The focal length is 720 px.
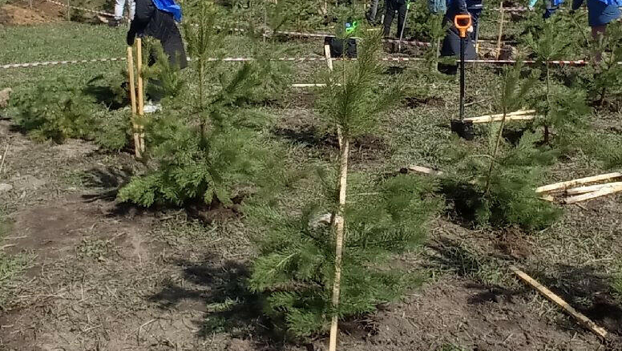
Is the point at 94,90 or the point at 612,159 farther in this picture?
the point at 94,90

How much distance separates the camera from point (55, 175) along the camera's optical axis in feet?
22.8

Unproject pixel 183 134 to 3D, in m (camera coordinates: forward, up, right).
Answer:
(5.58, 0.33, -0.94)

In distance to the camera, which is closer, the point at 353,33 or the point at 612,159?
the point at 612,159

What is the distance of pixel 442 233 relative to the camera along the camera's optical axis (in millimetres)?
5586

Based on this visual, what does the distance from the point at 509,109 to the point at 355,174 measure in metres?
1.27

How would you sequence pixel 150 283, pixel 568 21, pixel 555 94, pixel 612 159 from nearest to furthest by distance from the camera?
pixel 612 159 < pixel 150 283 < pixel 555 94 < pixel 568 21

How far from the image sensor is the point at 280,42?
14.0 meters

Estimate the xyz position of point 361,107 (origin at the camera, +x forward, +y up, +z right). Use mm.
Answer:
(4006, 383, 286)

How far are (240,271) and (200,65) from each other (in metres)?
1.51

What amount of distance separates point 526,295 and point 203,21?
2.94m

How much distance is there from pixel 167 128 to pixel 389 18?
768cm

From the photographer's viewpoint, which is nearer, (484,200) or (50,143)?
(484,200)

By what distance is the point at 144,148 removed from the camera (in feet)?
23.4

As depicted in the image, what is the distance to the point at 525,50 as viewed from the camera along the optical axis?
26.2 ft

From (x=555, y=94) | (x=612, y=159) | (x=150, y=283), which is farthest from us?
(x=555, y=94)

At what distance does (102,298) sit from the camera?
485 cm

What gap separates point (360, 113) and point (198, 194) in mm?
2285

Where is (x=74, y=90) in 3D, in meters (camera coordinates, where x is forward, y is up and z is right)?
(8.07, 0.95, -2.53)

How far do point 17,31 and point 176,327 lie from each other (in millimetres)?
13202

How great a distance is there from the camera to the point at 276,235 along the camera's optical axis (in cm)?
390

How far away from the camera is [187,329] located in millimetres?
4484

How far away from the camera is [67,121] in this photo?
7.68 meters
